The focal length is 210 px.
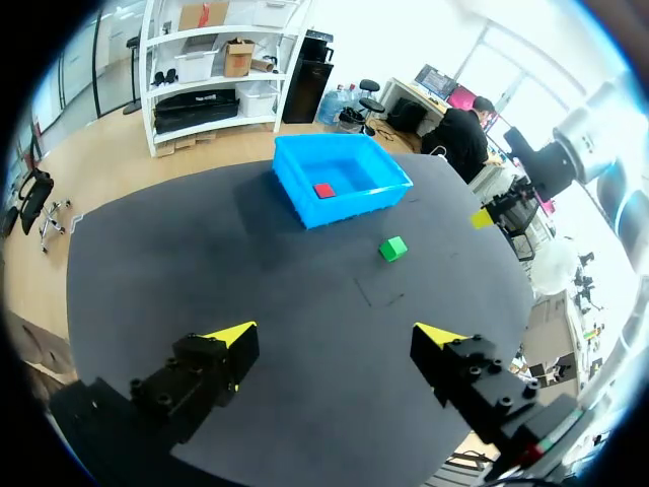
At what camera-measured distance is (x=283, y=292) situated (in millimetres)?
273

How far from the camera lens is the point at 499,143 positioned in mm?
1799

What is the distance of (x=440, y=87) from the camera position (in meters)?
1.86

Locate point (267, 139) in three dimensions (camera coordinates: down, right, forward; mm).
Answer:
(-907, -559, 1555)

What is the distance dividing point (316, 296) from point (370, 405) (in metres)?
0.17

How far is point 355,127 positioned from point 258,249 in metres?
1.97

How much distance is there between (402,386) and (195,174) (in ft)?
1.63

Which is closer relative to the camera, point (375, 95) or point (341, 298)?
point (341, 298)

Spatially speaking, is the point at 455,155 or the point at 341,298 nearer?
the point at 341,298

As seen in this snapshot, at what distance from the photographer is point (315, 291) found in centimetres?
28.9

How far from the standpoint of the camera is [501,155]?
70.17 inches

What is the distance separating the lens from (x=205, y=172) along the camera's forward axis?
32.9 cm

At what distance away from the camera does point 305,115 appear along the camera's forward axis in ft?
5.83

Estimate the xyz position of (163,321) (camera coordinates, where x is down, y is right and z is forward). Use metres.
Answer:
(0.092, -0.215, 0.194)

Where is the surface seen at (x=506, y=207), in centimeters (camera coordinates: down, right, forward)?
(-5.2, 21.9, 20.2)

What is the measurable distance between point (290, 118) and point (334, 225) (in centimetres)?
186.5

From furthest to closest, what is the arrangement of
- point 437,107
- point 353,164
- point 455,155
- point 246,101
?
point 437,107 > point 455,155 > point 246,101 > point 353,164

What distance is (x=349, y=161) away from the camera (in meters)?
0.47

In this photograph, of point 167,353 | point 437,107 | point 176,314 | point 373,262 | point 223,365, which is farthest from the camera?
point 437,107

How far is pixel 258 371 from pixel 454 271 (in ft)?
1.36

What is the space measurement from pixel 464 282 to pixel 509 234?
1.63 metres

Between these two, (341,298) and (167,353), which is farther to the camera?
(341,298)

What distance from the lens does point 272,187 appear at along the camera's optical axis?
361 mm
